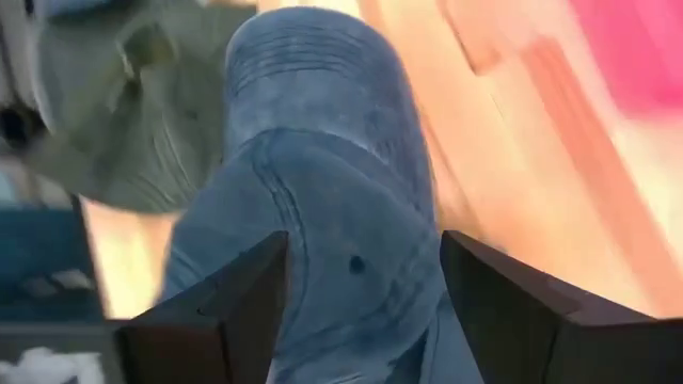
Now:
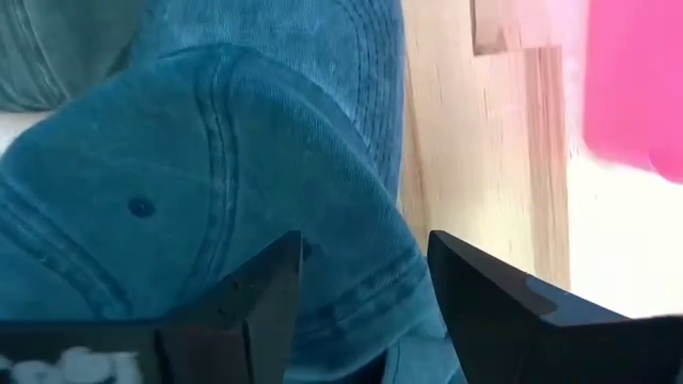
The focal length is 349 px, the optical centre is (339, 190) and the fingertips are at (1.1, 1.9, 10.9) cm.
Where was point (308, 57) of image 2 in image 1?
[323, 117]
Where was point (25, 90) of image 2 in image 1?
[175, 194]
